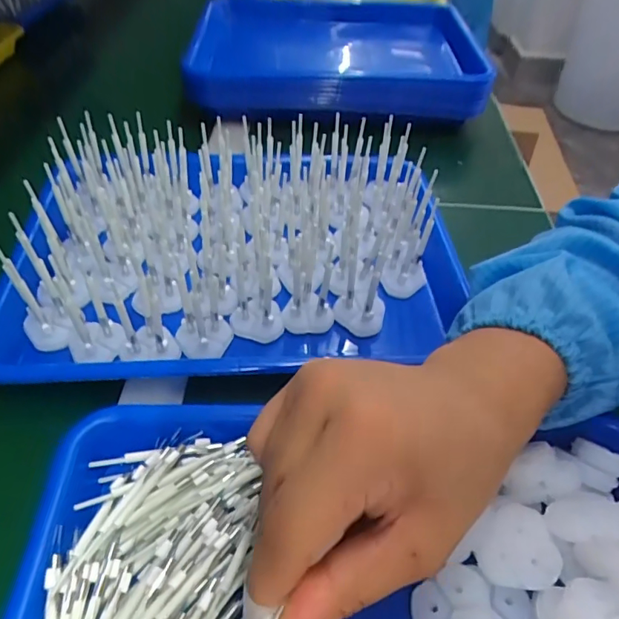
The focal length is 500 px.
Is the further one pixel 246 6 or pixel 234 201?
pixel 246 6

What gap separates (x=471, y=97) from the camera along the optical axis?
0.555 metres

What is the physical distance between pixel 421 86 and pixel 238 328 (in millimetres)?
357

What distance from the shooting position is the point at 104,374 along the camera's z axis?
0.299 metres

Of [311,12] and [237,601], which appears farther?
[311,12]

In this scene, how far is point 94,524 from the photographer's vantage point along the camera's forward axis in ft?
0.803

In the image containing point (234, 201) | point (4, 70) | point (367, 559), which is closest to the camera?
point (367, 559)

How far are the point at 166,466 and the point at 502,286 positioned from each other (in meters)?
0.206

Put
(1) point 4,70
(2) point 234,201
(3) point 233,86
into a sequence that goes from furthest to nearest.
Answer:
(1) point 4,70 → (3) point 233,86 → (2) point 234,201

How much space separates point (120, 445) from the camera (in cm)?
27.8

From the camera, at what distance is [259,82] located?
0.522 meters

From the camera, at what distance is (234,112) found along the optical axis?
0.564 metres

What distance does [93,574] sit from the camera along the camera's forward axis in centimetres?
23.2

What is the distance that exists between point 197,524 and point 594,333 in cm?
21.7

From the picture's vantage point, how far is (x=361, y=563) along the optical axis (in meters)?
0.175

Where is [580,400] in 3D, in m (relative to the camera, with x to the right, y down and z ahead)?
(0.140, 0.047, 0.261)

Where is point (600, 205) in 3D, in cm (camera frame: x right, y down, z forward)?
(18.9, -6.7, 33.1)

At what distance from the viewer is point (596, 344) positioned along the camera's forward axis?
24.5 cm

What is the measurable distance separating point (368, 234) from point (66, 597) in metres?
0.315

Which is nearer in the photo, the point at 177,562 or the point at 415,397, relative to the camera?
the point at 415,397

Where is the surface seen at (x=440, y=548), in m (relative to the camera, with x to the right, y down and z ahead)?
(0.047, 0.087, 0.181)

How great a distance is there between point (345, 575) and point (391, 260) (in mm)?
264

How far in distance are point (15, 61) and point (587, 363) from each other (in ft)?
2.498
